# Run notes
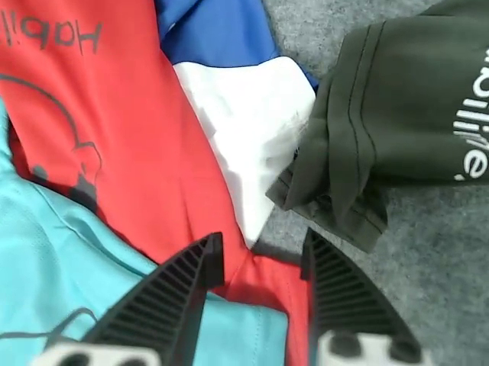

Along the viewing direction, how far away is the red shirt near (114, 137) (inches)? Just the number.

6.8

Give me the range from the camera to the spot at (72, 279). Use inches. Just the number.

7.2

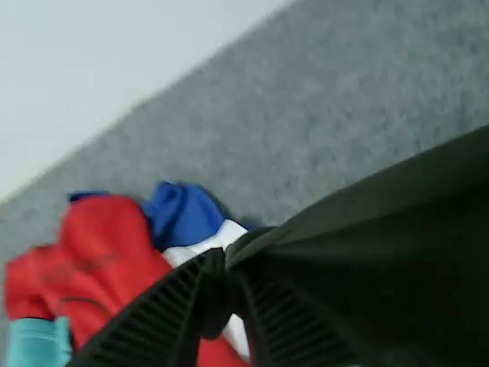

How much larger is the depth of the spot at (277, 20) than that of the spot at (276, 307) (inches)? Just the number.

14.5

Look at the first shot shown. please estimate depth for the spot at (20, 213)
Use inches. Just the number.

7.4

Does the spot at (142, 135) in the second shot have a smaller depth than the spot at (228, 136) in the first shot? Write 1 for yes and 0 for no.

0

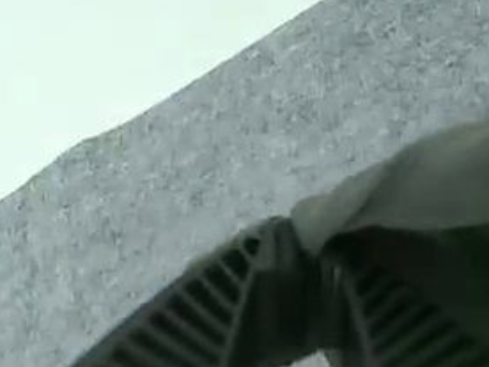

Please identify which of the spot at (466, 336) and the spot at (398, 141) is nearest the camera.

spot at (466, 336)

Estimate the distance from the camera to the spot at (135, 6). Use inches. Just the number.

11.7

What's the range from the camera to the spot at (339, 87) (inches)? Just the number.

11.3

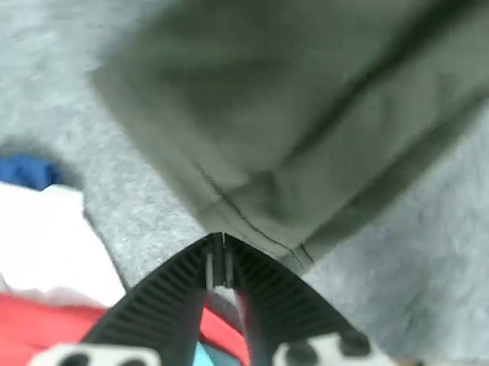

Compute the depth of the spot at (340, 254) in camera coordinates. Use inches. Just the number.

8.4

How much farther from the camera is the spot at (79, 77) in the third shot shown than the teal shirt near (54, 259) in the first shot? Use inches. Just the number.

5.1

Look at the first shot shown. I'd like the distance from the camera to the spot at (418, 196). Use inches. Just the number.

7.7

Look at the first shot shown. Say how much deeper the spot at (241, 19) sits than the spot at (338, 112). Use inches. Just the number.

1.1

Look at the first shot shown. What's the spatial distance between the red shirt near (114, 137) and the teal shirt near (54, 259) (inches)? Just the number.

3.0

